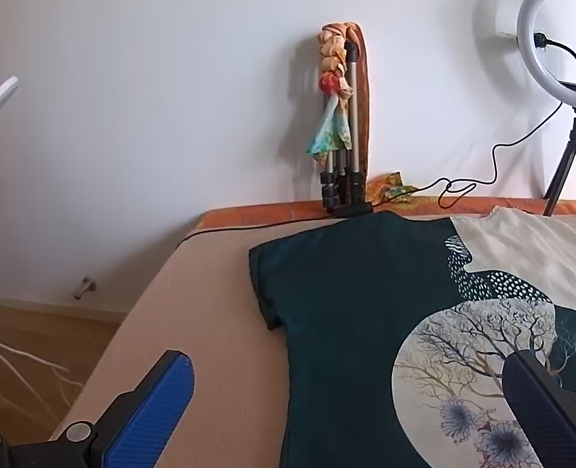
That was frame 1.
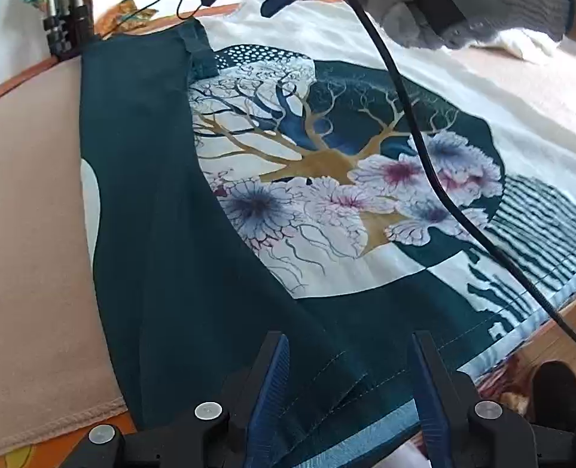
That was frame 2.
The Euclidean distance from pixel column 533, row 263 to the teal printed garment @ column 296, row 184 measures 0.14 m.
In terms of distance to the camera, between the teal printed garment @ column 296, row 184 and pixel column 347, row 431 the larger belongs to the teal printed garment @ column 296, row 184.
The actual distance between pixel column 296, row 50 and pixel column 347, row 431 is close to 0.36 m.
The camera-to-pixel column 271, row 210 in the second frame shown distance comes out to 0.20 m.
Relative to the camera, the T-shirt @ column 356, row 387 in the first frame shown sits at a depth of 0.32 m.
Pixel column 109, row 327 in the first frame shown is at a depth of 1.02 m.
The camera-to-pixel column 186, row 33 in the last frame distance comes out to 0.42 m.
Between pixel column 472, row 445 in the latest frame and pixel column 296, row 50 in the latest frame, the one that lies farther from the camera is pixel column 296, row 50 in the latest frame.
